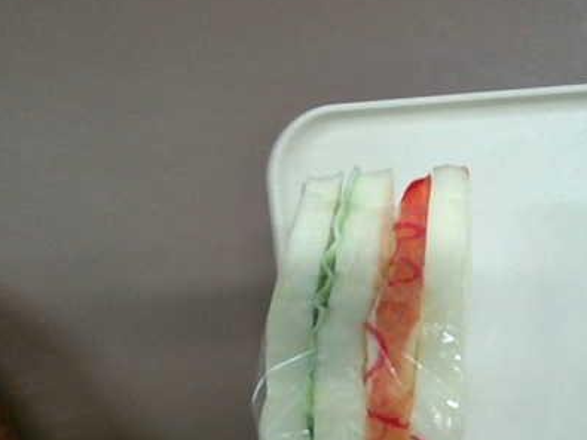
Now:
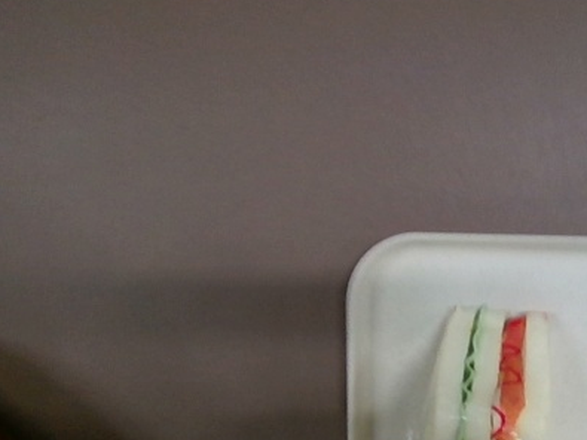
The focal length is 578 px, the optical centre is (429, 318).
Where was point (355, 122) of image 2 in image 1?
out of view
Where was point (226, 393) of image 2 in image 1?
[160, 299]
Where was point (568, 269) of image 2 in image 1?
[496, 129]
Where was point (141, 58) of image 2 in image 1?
out of view
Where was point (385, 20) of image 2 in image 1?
out of view
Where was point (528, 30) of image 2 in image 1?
out of view
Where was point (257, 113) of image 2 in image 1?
out of view
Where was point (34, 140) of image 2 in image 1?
out of view
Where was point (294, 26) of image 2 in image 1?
out of view
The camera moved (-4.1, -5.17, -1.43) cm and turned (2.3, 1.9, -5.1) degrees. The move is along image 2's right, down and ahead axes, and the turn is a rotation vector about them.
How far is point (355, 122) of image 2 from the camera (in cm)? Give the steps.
In image 1: out of view, so can't triangulate
Depth ≈ 29.0 cm
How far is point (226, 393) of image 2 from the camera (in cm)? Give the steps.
In image 1: (160, 299)
Lens distortion: small
Without the rotation = (160, 299) rotated by (-2.3, -1.9, 5.1) degrees = (138, 297)
Disparity in y = 297 − 393 = -96 px
Pixels from centre = 297 − 318 = -21 px
Depth = (focal length × move down − pixels from centre × move ahead) / disparity = (578 × (-5.17) − (-21) × (-1.43)) / (-96) = (-2988.26 − 30.03) / (-96) = -3018.29 / (-96) = 31.4 cm
